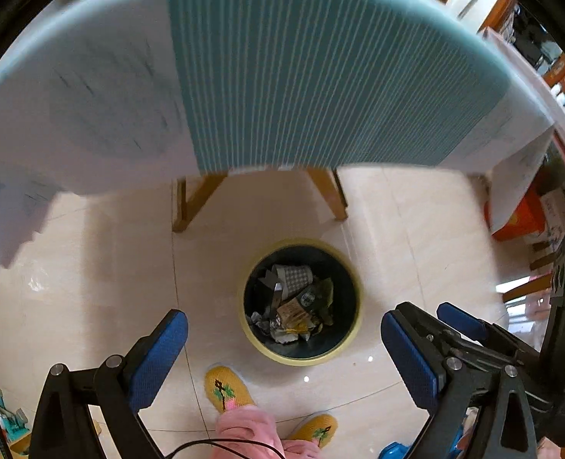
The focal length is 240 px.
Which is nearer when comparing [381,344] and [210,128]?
[210,128]

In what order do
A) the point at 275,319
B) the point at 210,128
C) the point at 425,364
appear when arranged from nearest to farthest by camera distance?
the point at 425,364, the point at 210,128, the point at 275,319

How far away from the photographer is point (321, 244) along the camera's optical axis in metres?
0.447

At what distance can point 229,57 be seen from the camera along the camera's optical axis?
8.1 centimetres

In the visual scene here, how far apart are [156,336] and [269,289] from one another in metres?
0.432

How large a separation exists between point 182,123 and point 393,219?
799mm

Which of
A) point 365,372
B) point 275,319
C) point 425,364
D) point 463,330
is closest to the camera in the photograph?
point 425,364

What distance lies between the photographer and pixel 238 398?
47.4cm

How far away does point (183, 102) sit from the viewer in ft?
0.322

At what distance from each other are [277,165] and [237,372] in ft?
1.901

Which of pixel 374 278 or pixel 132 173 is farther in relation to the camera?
pixel 374 278

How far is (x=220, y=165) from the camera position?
6.15 inches

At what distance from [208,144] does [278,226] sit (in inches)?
22.33

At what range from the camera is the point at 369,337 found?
618 millimetres

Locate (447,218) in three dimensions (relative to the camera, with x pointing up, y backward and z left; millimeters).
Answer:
(57, -826, -696)

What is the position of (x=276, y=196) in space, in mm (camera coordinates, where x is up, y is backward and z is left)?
(103, -732, 20)

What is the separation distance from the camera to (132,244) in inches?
24.19

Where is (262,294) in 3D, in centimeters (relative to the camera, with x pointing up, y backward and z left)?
(-14.3, -50.9, 4.5)

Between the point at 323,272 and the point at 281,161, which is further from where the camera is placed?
the point at 323,272

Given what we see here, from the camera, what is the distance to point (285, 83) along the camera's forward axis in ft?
0.331

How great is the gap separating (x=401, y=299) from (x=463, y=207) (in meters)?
0.617

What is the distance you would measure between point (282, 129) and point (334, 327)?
1.458 feet

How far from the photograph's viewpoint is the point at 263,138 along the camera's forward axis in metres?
0.138
